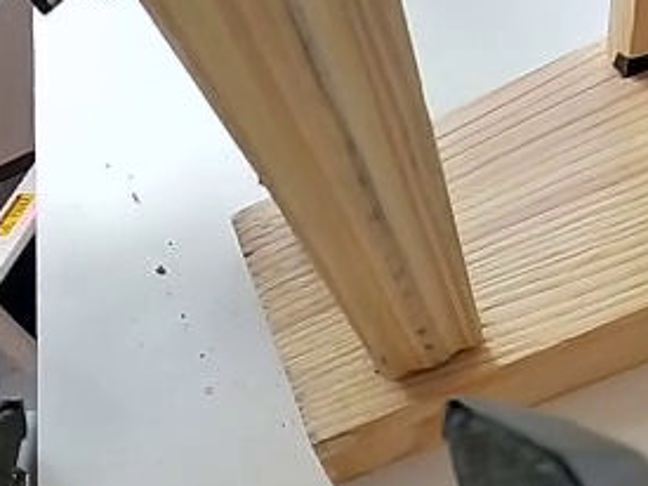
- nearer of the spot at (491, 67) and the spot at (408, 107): The spot at (408, 107).
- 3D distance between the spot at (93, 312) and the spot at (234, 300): 8.0 cm.
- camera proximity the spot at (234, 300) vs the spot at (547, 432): The spot at (547, 432).
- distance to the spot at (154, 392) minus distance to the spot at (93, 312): -4.8 cm.
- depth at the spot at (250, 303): 33.1 cm.
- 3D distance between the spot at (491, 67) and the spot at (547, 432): 33.2 cm.
